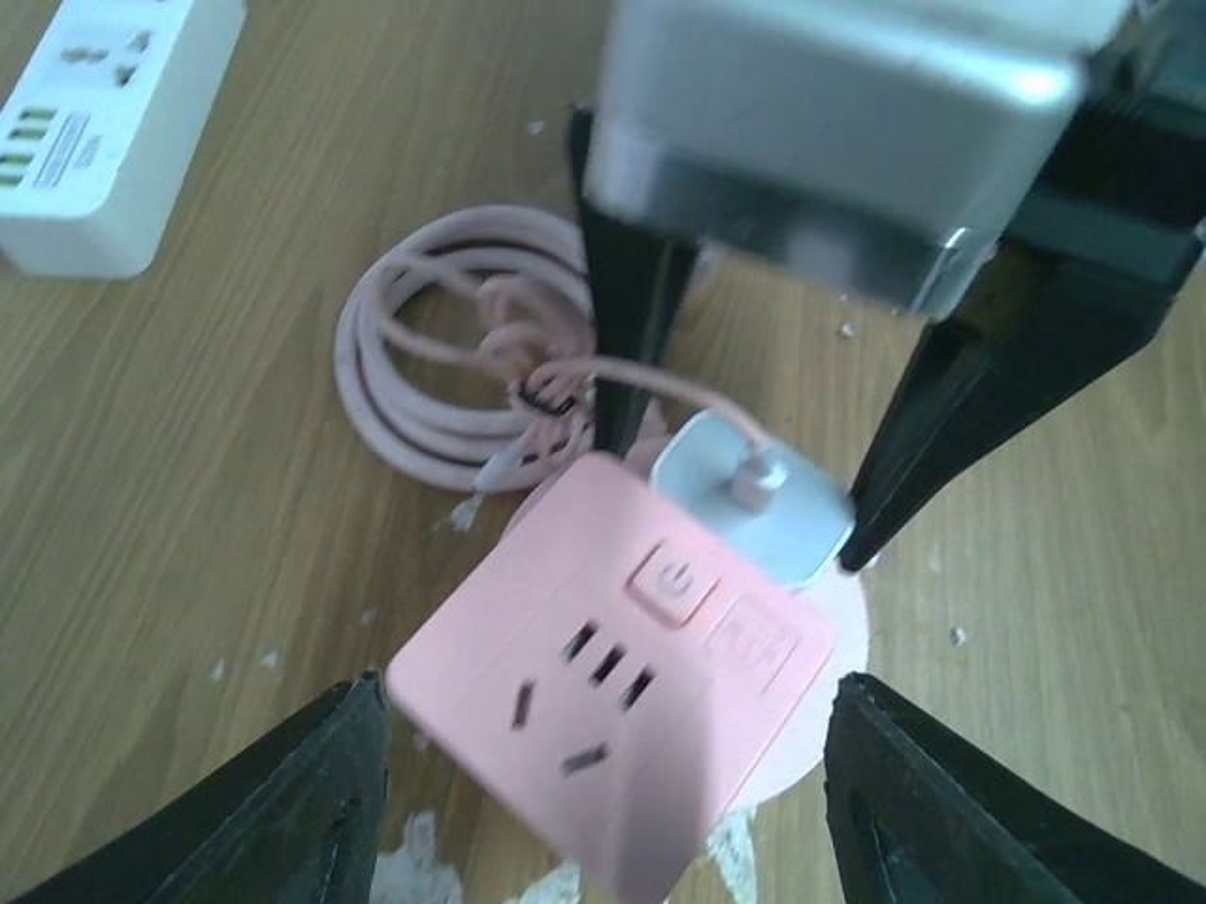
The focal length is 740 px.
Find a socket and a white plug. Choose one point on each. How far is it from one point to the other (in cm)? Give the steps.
Socket: at (613, 669), depth ≈ 12.7 cm
White plug: at (106, 112), depth ≈ 26.0 cm
Gap in the image plane ≈ 24.0 cm
Depth gap = 26.0 - 12.7 = 13.3 cm
Distance = √(gap in the image plane² + depth gap²) = √(24.0² + 13.3²) = 27.4 cm
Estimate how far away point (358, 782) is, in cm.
9.2
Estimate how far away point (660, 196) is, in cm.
7.7
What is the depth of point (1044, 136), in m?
0.061
